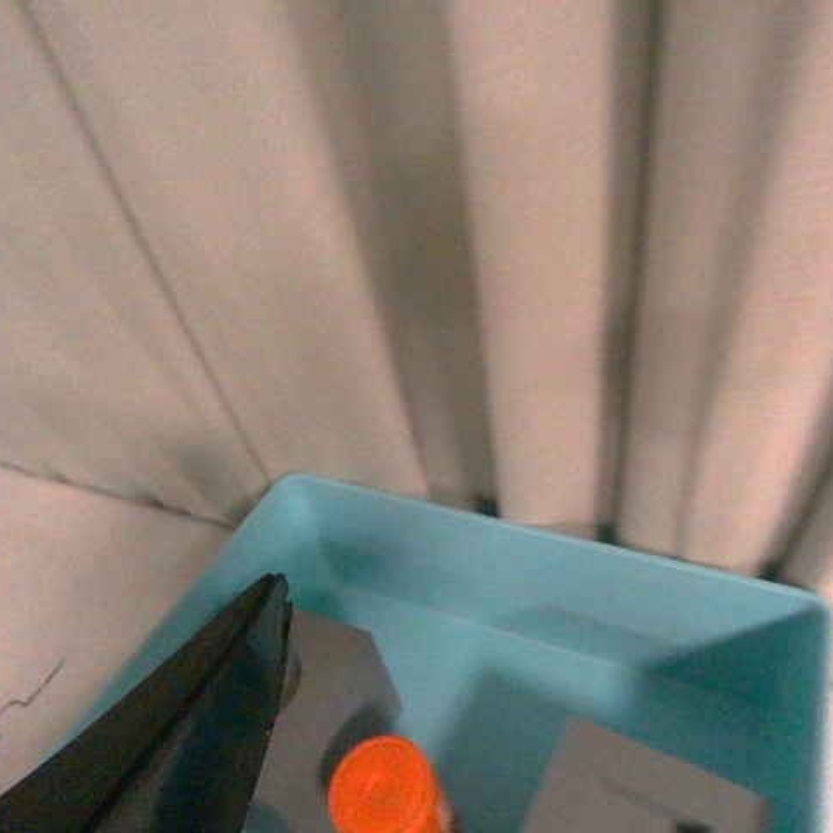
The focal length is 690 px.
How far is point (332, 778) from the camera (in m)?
0.298
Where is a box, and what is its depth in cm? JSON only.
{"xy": [622, 601], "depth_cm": 35.8}
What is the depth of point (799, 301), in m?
0.225
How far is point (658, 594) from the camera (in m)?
0.342
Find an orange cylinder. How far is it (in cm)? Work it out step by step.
Pixel: (384, 787)
Endpoints: (330, 783), (438, 783)
Span in the image = 438 - 330 = 108 px
True span: about 4.7 cm
Depth = focal length * true span / span in the image = 690 * 4.7 / 108 = 30.0 cm
